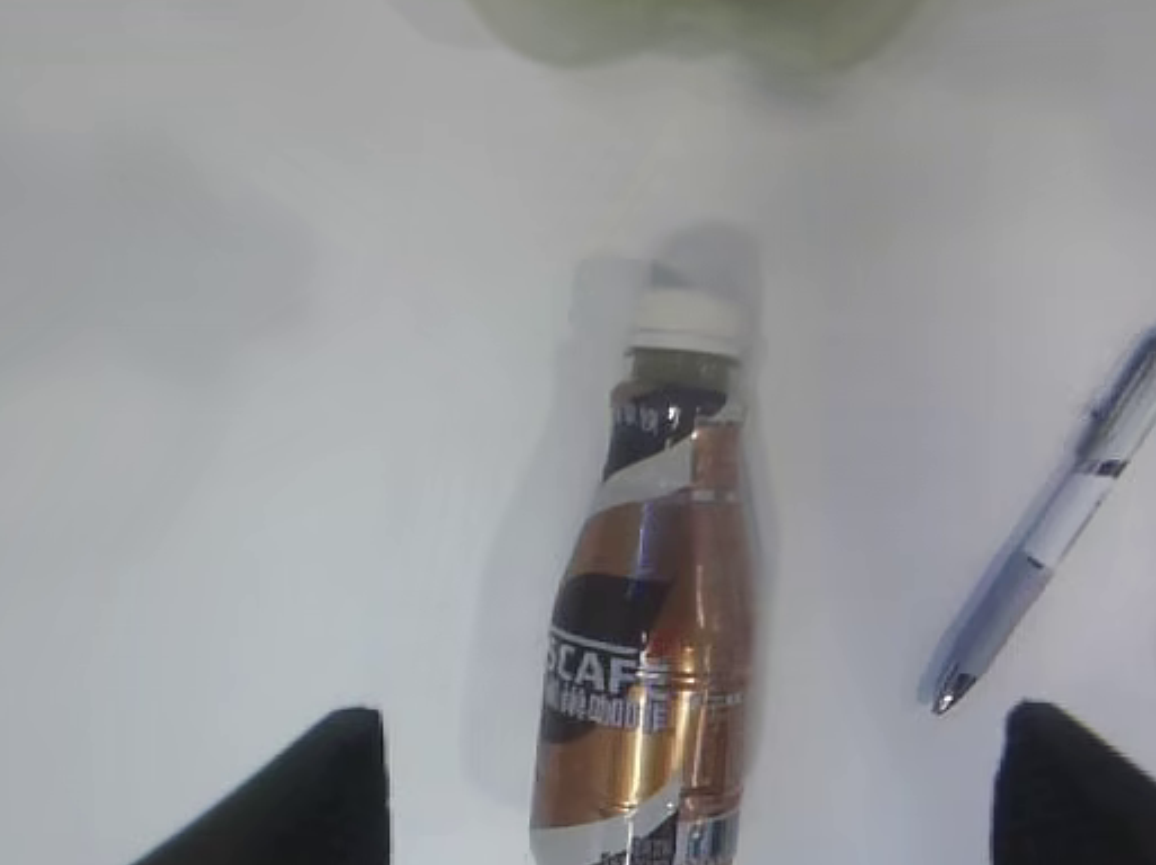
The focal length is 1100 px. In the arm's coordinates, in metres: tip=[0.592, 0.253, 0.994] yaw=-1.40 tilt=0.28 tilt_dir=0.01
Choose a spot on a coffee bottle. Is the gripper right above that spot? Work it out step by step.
Coffee bottle: at (652, 667)
Spot straight below the gripper: (655, 554)
Offset right in the picture: about -0.001 m
Offset up in the picture: about -0.028 m
Picture right, in the arm's axes = (cos(yaw), sin(yaw)) = (cos(-1.40), sin(-1.40)) = (0.170, -0.985)
Picture up, in the arm's axes = (-sin(yaw), cos(yaw)) = (0.985, 0.170)
Move = offset right * picture right + offset up * picture up = -0.001 * (0.170, -0.985) + (-0.028) * (0.985, 0.170) = (-0.028, -0.004) m
Target = tip + move = (0.592, 0.253) + (-0.028, -0.004) = (0.564, 0.249) m
Distance to move = sqrt((-0.028)^2 + (-0.004)^2) = 0.028 m
Lined up (within 0.02 m)? 0.028 >= 0.02, so no
